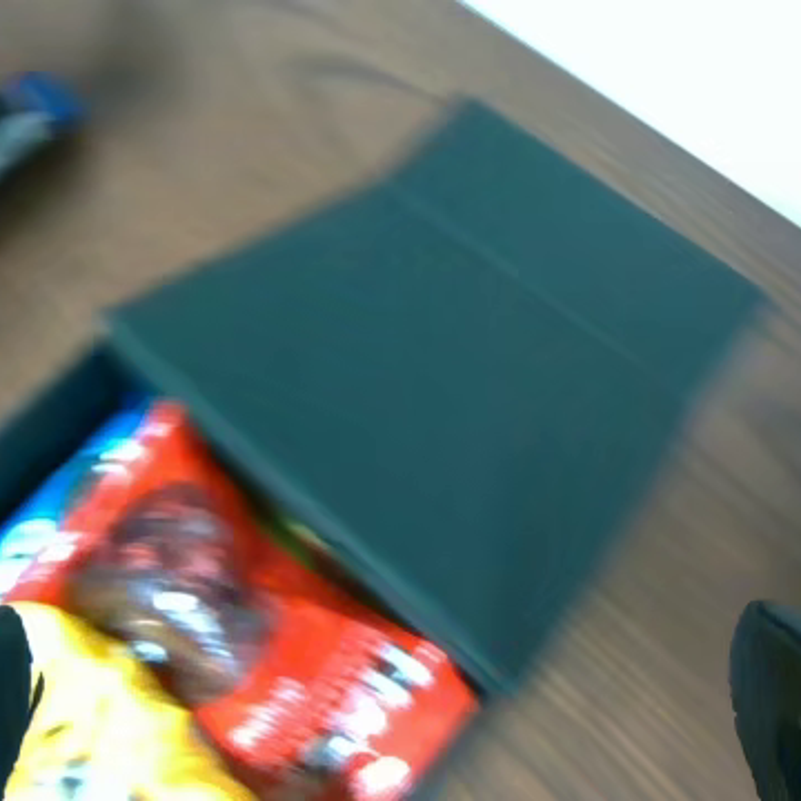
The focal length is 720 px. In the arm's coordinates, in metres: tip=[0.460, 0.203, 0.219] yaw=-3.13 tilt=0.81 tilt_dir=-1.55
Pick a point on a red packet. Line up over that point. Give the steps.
Red packet: pixel (328, 699)
Going straight down, the gripper lands at: (371, 679)
Error right in the image ≈ -0.015 m
Error up in the image ≈ -0.007 m
Image right, in the arm's axes = (cos(yaw), sin(yaw)) = (cos(-3.13), sin(-3.13)) = (-1.000, -0.012)
Image up, in the arm's axes = (-sin(yaw), cos(yaw)) = (0.012, -1.000)
Move = error right × image right + error up × image up = -0.015 × (-1.000, -0.012) + (-0.007) × (0.012, -1.000) = (0.015, 0.007) m
Target = tip + move = (0.460, 0.203) + (0.015, 0.007) = (0.475, 0.210) m
Distance to move = √(0.015² + 0.007²) = 0.017 m
Lined up before moving (within 0.02 m)? 0.017 < 0.02, so yes
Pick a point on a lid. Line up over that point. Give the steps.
Lid: pixel (437, 357)
Going straight down, the gripper lands at: (371, 679)
Error right in the image ≈ 0.028 m
Error up in the image ≈ 0.134 m
Image right, in the arm's axes = (cos(yaw), sin(yaw)) = (cos(-3.13), sin(-3.13)) = (-1.000, -0.012)
Image up, in the arm's axes = (-sin(yaw), cos(yaw)) = (0.012, -1.000)
Move = error right × image right + error up × image up = 0.028 × (-1.000, -0.012) + 0.134 × (0.012, -1.000) = (-0.026, -0.134) m
Target = tip + move = (0.460, 0.203) + (-0.026, -0.134) = (0.434, 0.069) m
Distance to move = √((-0.026)² + (-0.134)²) = 0.136 m
Lined up before moving (within 0.02 m)? 0.136 ≥ 0.02, so no
